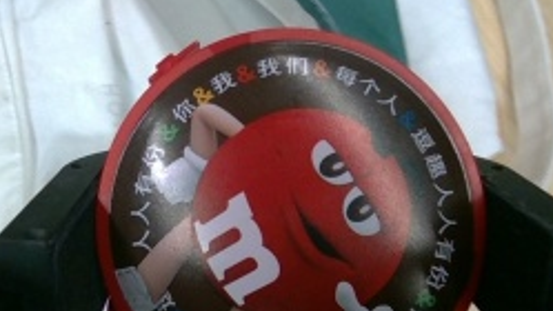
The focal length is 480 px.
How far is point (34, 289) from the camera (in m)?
0.07
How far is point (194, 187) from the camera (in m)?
0.08
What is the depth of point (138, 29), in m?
0.29
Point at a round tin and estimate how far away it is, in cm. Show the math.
Position in the image: (292, 225)
Opposite edges: (98, 222), (483, 222)
Size in the image = 483 - 98 = 385 px
Real size ~ 6.4 cm
Depth = focal length * real size / size in the image = 480 * 6.4 / 385 = 8.0 cm
